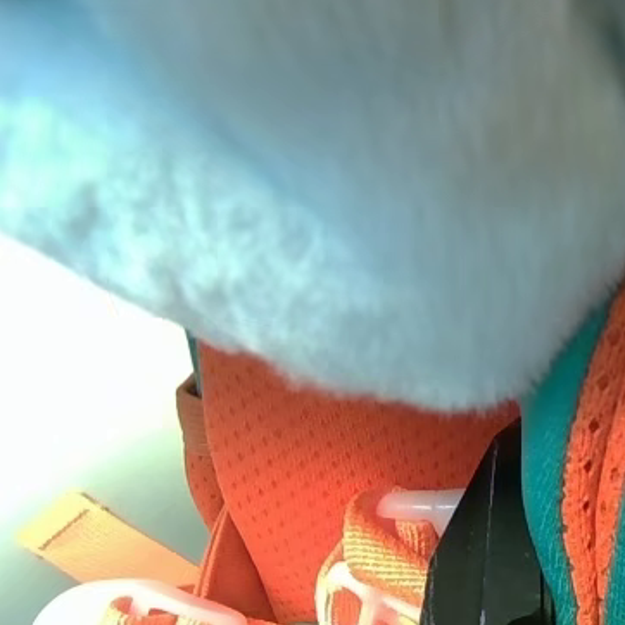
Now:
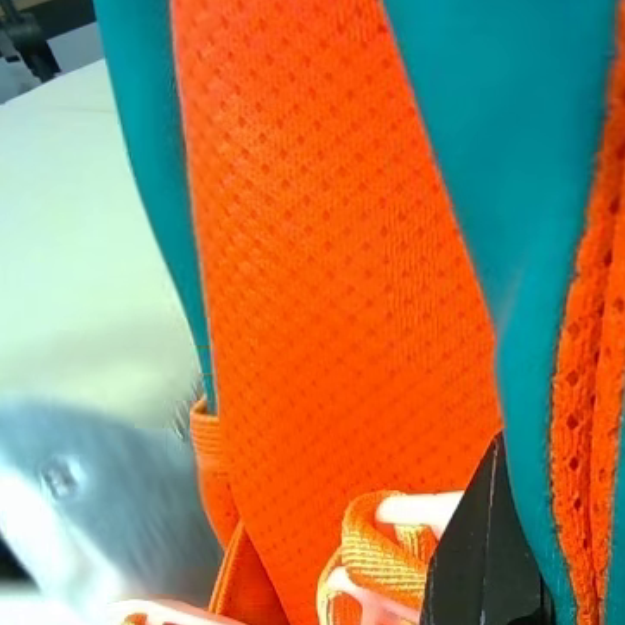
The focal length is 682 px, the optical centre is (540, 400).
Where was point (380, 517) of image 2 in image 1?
[381, 512]
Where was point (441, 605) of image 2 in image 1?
on the gripper
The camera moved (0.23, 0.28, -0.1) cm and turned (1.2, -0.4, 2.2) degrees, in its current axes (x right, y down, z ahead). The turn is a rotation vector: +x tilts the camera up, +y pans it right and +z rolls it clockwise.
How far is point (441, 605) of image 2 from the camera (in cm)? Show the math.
Match in image 1: it moves with the camera, so can't triangulate
Estimated depth: about 7.7 cm
